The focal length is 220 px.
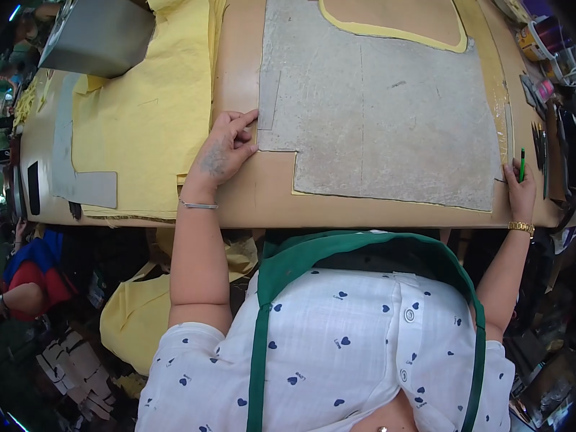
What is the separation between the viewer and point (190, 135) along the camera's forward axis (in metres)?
0.302

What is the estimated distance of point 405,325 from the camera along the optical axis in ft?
0.473

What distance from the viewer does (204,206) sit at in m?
0.264

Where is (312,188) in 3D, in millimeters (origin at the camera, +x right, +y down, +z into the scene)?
(34, -39, 311)

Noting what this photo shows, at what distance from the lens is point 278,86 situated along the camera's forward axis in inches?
11.34

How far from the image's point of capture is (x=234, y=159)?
0.274 m

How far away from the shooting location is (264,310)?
0.171 m

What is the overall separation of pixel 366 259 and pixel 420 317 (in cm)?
10.1

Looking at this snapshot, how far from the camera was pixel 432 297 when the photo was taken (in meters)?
0.163

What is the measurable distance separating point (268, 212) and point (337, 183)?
0.110 metres

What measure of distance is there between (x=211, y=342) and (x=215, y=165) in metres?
0.201

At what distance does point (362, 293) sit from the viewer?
0.574ft

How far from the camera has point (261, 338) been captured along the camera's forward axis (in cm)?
14.8

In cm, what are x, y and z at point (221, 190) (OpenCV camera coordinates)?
(-10.6, -4.1, 34.1)

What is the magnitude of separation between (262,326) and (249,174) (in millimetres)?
229

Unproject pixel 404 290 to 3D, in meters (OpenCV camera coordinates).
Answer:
(0.104, 0.066, 0.171)
